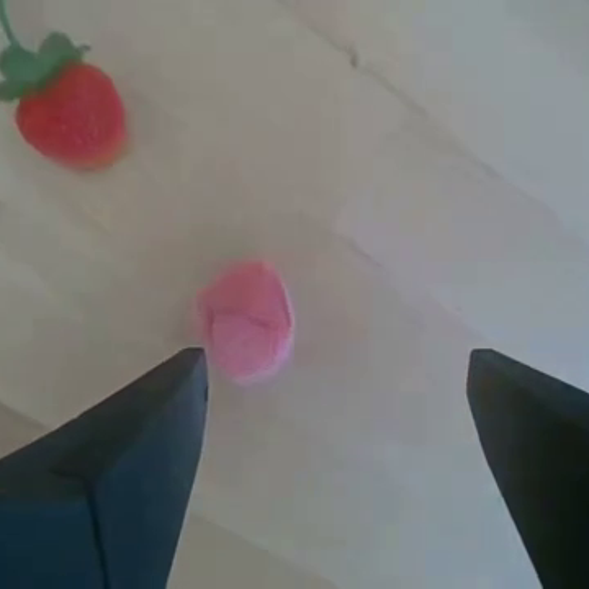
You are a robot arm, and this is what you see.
### I need the strawberry at (x=72, y=108) at the pinker pc at (x=246, y=319). Do I move it left or right in the picture?
Right.

### Down or up in the picture: which way must the strawberry at (x=72, y=108) go to end up at the pinker pc at (x=246, y=319)?
Down.

### Looking at the gripper camera image, is the pinker pc at (x=246, y=319) wider than 58 mm?
No.

